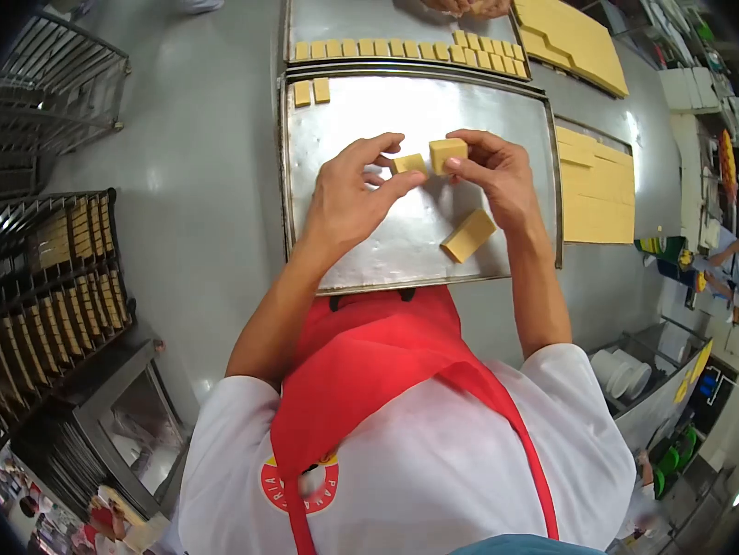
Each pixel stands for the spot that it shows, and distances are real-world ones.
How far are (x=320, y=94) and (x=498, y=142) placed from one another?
0.783 feet

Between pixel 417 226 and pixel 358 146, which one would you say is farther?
pixel 417 226

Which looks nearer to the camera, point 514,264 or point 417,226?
point 514,264

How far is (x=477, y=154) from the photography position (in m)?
0.32

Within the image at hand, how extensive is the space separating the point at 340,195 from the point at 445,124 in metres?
0.23

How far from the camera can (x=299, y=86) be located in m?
0.32

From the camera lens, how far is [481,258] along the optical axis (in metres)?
0.41

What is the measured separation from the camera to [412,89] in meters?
0.35

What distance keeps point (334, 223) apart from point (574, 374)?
33.2cm

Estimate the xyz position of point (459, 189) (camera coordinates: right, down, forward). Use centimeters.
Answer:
(12.7, -12.6, 38.0)

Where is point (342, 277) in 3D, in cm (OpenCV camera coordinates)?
(-3.8, 0.0, 39.3)

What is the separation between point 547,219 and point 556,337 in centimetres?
20.8

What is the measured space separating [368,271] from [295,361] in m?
0.16

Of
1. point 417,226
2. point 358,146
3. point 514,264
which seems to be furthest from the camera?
point 417,226

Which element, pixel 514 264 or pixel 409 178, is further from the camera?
pixel 514 264

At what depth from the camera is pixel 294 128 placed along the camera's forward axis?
343 mm

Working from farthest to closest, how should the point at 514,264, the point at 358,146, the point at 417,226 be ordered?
the point at 417,226 > the point at 514,264 > the point at 358,146

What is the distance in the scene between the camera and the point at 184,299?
4.153 feet

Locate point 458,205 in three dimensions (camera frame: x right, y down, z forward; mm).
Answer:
(127, -104, 387)

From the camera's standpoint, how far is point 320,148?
35.4cm

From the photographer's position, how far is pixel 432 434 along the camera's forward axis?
7.89 inches

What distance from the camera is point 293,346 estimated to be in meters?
0.30

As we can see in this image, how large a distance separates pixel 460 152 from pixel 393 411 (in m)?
0.27
